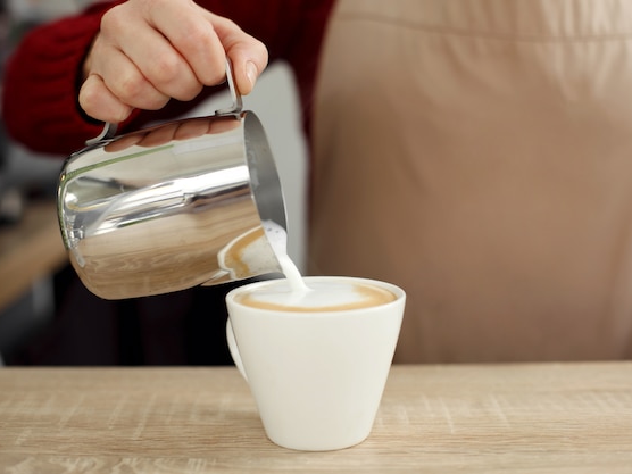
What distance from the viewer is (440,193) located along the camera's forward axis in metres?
1.03

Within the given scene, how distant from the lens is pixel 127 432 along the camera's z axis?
621mm

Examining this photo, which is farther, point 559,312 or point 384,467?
point 559,312

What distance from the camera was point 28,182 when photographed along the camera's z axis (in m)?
2.19

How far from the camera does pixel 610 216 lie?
3.27ft

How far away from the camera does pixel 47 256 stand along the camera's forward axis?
1.66m

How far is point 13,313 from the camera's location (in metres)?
1.72

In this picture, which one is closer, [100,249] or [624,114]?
[100,249]

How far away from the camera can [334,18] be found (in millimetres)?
1109

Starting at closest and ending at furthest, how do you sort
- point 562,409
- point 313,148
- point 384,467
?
point 384,467 < point 562,409 < point 313,148

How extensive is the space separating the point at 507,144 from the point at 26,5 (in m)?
1.90

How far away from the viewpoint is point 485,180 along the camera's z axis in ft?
3.30

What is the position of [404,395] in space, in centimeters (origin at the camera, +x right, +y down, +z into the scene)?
(7, 13, 70)

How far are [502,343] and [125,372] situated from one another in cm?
49

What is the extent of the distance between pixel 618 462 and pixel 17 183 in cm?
188

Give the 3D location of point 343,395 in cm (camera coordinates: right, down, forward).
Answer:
(2, 11, 58)

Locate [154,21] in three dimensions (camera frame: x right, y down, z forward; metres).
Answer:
(-0.13, -0.17, 0.64)

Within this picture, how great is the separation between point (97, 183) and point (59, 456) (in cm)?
20

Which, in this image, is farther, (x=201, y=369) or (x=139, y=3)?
(x=201, y=369)

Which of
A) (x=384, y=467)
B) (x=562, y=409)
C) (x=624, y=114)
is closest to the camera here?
(x=384, y=467)

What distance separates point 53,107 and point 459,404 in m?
0.63

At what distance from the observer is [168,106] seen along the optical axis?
46.3 inches

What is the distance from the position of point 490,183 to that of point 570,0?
238 mm
